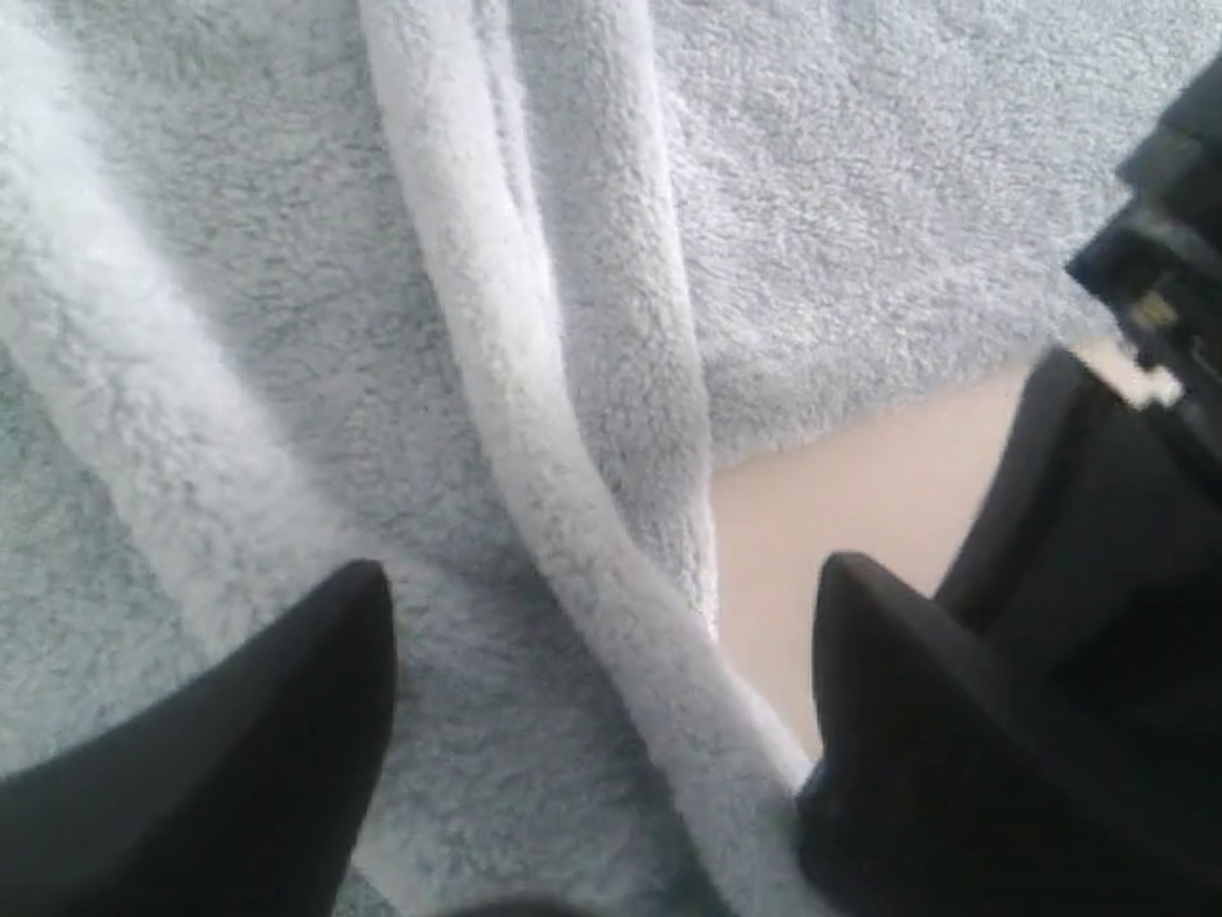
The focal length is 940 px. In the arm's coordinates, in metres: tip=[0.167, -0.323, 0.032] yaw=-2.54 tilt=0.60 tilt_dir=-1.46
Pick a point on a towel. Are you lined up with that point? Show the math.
Towel: at (430, 287)
Where the gripper would land, going straight down: (559, 648)
Offset right in the picture ≈ -0.021 m
Offset up in the picture ≈ 0.058 m
Picture right, in the arm's axes = (cos(yaw), sin(yaw)) = (cos(-2.54), sin(-2.54)) = (-0.824, -0.566)
Picture up, in the arm's axes = (-sin(yaw), cos(yaw)) = (0.566, -0.824)
Move = offset right × picture right + offset up × picture up = -0.021 × (-0.824, -0.566) + 0.058 × (0.566, -0.824) = (0.050, -0.036) m
New position = tip + move = (0.167, -0.323) + (0.050, -0.036) = (0.217, -0.359) m
Length of the move = √(0.050² + (-0.036)²) = 0.062 m
Lined up (within 0.02 m)? 0.062 ≥ 0.02, so no
